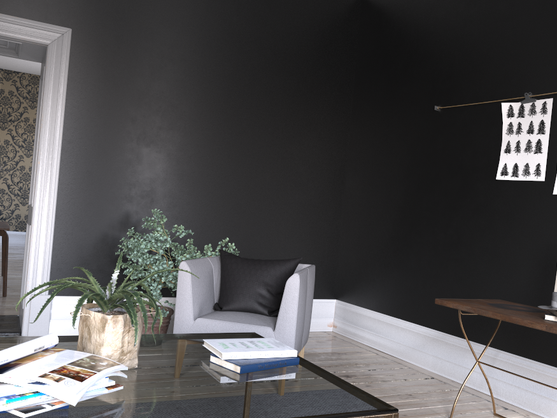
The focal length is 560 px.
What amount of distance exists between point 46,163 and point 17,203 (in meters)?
9.07

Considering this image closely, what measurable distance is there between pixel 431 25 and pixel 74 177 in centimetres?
332

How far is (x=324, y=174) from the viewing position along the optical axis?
579 centimetres

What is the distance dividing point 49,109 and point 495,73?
351 centimetres

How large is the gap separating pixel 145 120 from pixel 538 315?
137 inches

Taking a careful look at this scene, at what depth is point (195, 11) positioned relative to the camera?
515cm

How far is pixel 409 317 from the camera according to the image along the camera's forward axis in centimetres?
484

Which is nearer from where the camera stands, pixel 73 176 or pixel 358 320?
pixel 73 176

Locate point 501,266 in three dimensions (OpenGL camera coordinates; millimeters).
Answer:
(1591, -408, -4004)

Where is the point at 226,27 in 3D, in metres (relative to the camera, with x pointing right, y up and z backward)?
(-0.48, 1.70, -5.28)

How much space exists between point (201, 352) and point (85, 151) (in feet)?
9.92

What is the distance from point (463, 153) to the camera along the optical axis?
443 cm

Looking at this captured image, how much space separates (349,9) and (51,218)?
3.59 meters

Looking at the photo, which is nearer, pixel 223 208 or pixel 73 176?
pixel 73 176

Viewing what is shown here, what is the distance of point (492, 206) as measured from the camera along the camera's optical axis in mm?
4130

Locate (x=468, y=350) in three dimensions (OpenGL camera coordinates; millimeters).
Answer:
(1419, -1058, -4188)

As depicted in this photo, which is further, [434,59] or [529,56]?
[434,59]

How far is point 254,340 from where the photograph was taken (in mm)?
2289

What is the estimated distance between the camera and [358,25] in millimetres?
5930

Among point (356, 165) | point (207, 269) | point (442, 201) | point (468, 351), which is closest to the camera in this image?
point (207, 269)

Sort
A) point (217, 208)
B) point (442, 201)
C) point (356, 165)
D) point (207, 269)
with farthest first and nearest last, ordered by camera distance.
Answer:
point (356, 165), point (217, 208), point (442, 201), point (207, 269)

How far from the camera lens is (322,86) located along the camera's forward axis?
5751 mm

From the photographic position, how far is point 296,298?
3408 millimetres
